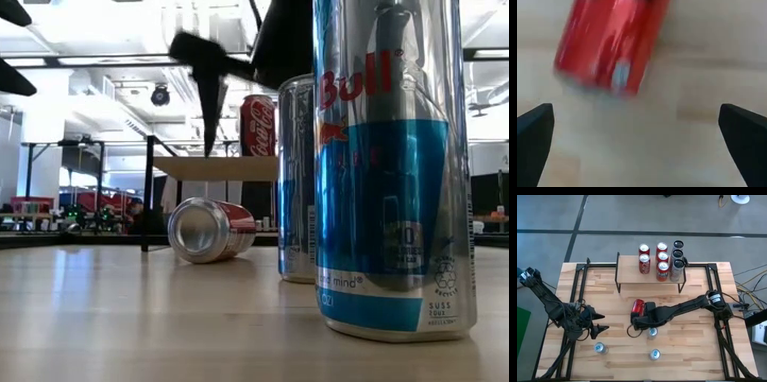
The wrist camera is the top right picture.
end effector to the can near x=620, y=18 axial (cm): 5.8
shift to point the fingers at the can near x=620, y=18 (cm; positive means left and up): [1.1, 3.6]
